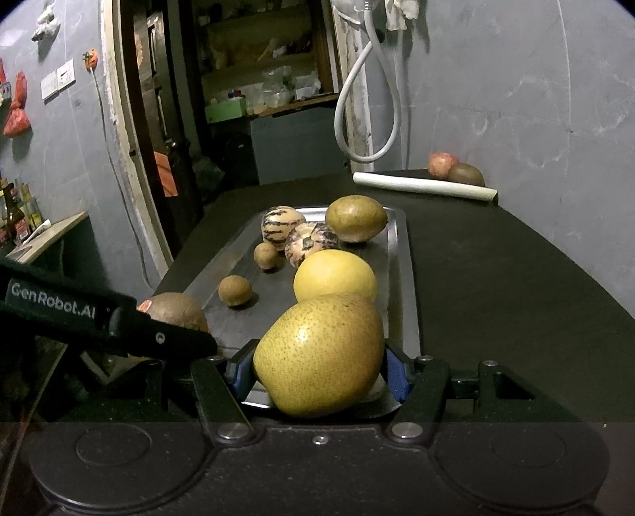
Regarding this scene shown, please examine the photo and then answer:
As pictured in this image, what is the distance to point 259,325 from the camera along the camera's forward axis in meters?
0.240

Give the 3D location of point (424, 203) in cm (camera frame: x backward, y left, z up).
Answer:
(-41.7, -15.6, 10.5)

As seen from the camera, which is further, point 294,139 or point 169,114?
point 169,114

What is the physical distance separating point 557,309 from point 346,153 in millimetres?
628

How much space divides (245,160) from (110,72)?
1060 millimetres

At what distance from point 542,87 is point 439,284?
0.288 m

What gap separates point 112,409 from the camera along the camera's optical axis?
55mm

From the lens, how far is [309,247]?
0.266 m

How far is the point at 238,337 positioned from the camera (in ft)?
0.753

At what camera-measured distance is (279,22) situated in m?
1.478

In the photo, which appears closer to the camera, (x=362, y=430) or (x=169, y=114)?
(x=362, y=430)

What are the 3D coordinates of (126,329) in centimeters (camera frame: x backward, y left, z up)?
(-8.9, 6.9, -2.0)

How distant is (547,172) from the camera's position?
0.897 feet

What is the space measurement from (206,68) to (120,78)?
1255 millimetres

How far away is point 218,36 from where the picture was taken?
1.472m

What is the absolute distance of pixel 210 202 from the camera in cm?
168.9

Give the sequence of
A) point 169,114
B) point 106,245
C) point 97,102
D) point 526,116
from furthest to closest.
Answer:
point 169,114 > point 106,245 > point 97,102 > point 526,116
